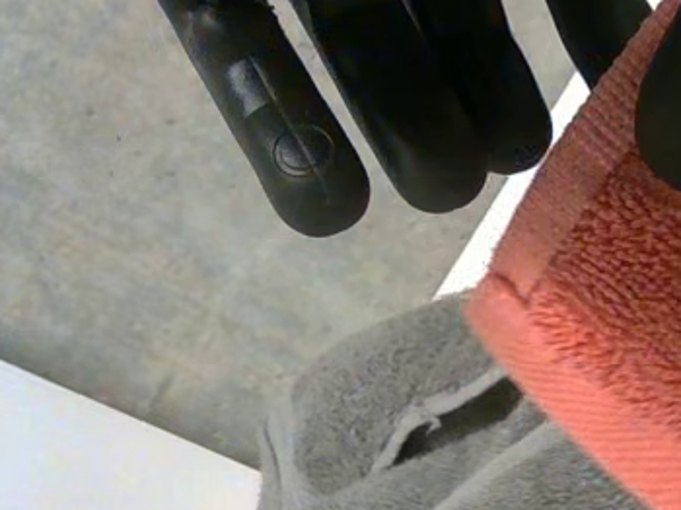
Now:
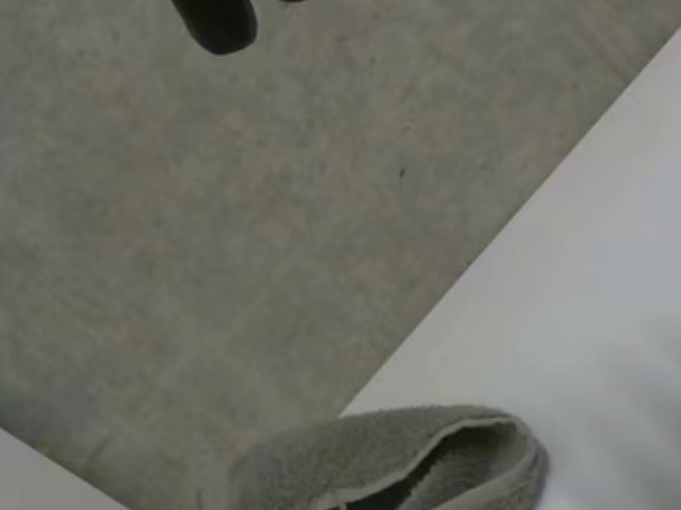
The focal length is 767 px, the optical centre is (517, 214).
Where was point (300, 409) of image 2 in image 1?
[377, 315]
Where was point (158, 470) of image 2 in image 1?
[232, 403]
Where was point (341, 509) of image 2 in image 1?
[433, 424]
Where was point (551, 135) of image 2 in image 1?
out of view
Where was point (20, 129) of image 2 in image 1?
out of view
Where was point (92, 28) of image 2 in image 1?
out of view
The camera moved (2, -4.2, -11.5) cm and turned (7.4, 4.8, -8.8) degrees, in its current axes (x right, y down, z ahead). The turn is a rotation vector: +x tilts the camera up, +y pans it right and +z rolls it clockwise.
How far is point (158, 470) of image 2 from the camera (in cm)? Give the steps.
Match in image 1: (232, 403)
Lens distortion: small
With the camera's turn undone = (232, 403) rotated by (-7.4, -4.8, 8.8) degrees = (108, 466)
Shift in x = 108 − 158 = -50 px
Pixels from centre = 108 − 517 = -409 px
Depth = (focal length × move right − pixels from centre × move ahead) ÷ shift = (767 × 2 − (-409) × (-11.5)) ÷ (-50) = (1534 − 4703.5) ÷ (-50) = -3169.5 ÷ (-50) = 63.4 cm
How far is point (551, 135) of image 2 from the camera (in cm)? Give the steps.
Match in image 1: out of view, so can't triangulate
Estimated depth ≈ 68.9 cm
